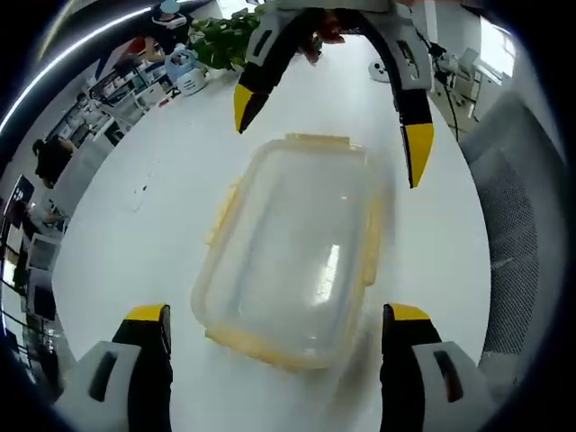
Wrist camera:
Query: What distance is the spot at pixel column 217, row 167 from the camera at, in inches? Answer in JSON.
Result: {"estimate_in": 11.2}
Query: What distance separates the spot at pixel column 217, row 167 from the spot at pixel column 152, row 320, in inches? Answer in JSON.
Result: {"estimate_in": 10.1}
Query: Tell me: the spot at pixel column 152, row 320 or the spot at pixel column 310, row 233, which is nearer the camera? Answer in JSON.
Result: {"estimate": "spot at pixel column 152, row 320"}
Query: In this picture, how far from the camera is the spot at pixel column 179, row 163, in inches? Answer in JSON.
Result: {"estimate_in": 12.6}
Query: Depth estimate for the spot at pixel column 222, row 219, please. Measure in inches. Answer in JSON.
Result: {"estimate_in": 8.9}
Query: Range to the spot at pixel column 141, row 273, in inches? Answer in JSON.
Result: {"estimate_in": 8.5}
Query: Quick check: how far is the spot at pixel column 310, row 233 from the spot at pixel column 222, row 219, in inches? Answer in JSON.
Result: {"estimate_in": 4.2}
